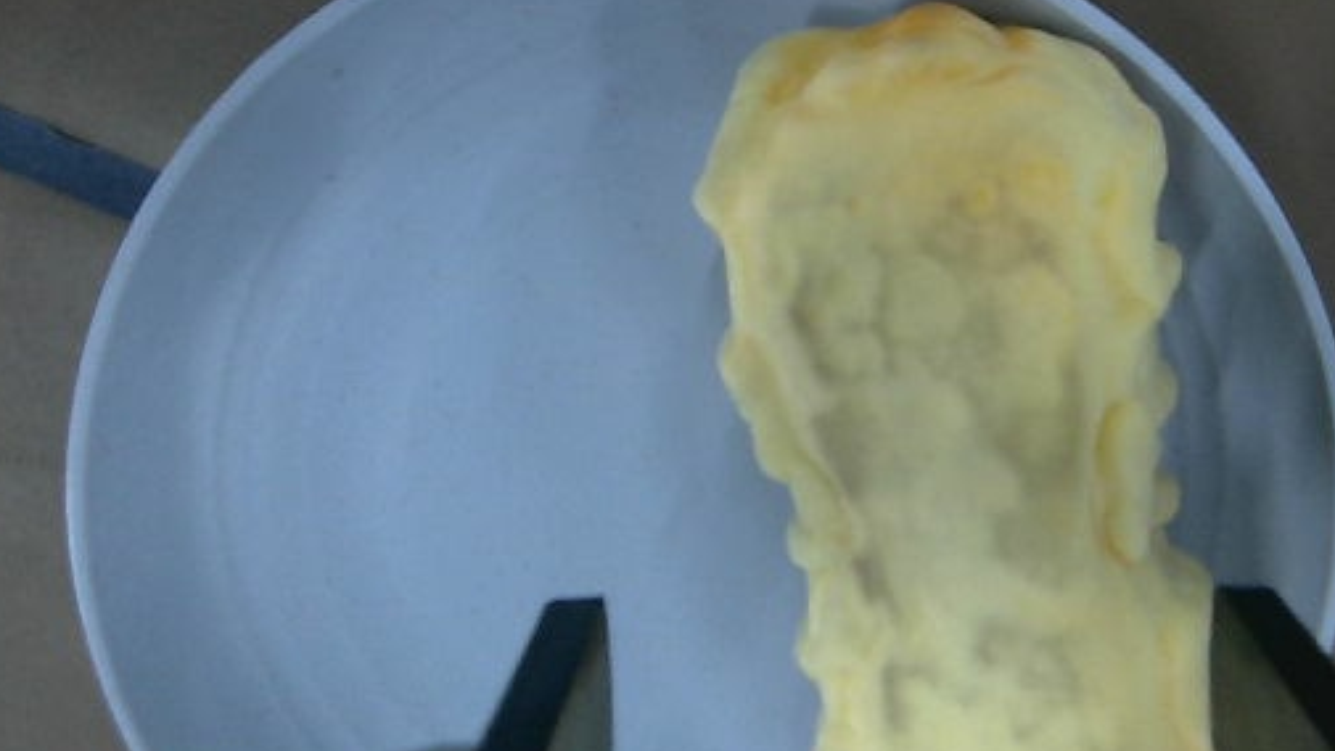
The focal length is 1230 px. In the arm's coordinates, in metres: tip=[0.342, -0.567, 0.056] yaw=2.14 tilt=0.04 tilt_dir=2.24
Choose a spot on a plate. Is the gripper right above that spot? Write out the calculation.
Plate: pixel (400, 400)
Where the gripper would land: (895, 599)
Offset right in the image ~ -0.079 m
Offset up in the image ~ 0.020 m
Image right, in the arm's axes = (cos(yaw), sin(yaw)) = (cos(2.14), sin(2.14)) = (-0.539, 0.842)
Image up, in the arm's axes = (-sin(yaw), cos(yaw)) = (-0.842, -0.539)
Move = offset right * image right + offset up * image up = -0.079 * (-0.539, 0.842) + 0.020 * (-0.842, -0.539) = (0.026, -0.077) m
New position = tip + move = (0.342, -0.567) + (0.026, -0.077) = (0.368, -0.644) m
Length of the move = sqrt(0.026**2 + (-0.077)**2) = 0.081 m
Lined up (within 0.02 m)? 0.081 >= 0.02, so no
